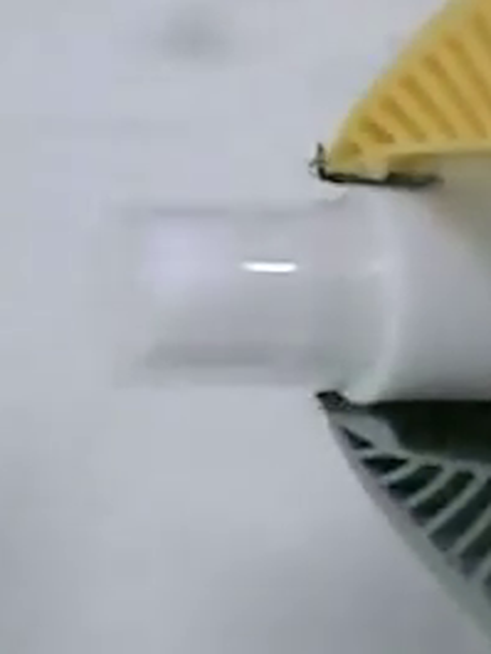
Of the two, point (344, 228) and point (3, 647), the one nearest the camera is point (344, 228).
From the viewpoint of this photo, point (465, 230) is 12.1 centimeters away.
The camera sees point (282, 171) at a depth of 21.0 centimeters.
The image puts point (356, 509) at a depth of 21.7 centimeters.
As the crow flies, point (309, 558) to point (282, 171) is 7.4 centimeters.
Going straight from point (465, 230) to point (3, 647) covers 12.7 centimeters.
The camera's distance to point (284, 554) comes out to 21.5 centimeters.
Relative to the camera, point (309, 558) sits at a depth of 21.6 centimeters.
